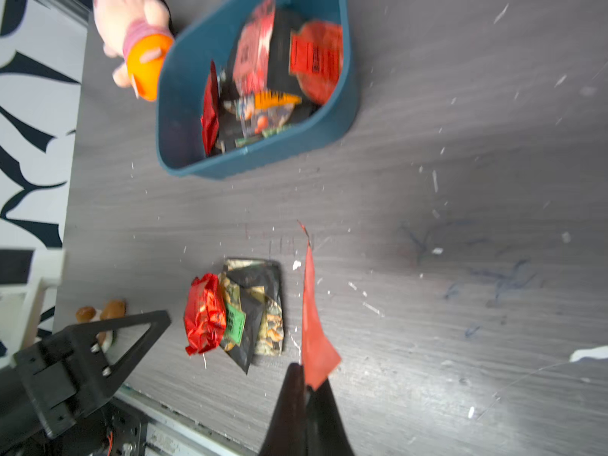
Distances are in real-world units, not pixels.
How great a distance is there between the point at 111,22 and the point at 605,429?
0.64m

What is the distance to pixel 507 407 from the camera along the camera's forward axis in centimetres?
17.8

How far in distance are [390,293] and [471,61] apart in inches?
7.77

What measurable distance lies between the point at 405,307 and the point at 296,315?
0.11 m

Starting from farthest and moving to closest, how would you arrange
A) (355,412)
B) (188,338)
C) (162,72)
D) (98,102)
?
(98,102) → (162,72) → (188,338) → (355,412)

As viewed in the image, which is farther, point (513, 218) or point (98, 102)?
point (98, 102)

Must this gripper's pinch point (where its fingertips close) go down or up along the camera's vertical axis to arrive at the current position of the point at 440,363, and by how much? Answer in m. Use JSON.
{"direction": "down", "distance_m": 0.052}

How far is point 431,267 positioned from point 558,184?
0.336ft

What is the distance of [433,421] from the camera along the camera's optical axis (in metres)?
0.20

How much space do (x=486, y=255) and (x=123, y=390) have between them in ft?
1.75

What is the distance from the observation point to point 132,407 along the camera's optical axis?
395mm

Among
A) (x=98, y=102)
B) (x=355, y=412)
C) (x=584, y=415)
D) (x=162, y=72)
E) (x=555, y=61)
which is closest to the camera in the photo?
(x=584, y=415)

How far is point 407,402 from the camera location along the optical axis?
21.2cm

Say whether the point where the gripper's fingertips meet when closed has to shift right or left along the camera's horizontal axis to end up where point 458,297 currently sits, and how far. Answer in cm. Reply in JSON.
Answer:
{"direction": "right", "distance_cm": 12.0}

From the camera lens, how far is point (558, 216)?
173mm

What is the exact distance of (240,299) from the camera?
0.29 meters

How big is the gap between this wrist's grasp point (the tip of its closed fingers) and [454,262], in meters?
0.16

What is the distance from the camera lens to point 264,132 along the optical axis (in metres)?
0.26

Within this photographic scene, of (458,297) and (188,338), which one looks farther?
(188,338)

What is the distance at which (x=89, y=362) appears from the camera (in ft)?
0.70

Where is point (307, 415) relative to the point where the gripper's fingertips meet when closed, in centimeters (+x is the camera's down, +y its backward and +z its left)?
(0.0, 2.1, 0.4)

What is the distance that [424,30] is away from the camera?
0.23 meters

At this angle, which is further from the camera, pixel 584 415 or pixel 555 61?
pixel 555 61

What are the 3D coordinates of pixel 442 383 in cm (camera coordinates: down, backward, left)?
(11.6, -20.0, -11.2)

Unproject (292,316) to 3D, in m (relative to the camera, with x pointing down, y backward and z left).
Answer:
(0.090, -0.278, 0.012)

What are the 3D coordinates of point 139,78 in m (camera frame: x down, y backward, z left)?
(-0.195, -0.368, 0.229)

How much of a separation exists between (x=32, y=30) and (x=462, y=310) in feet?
3.04
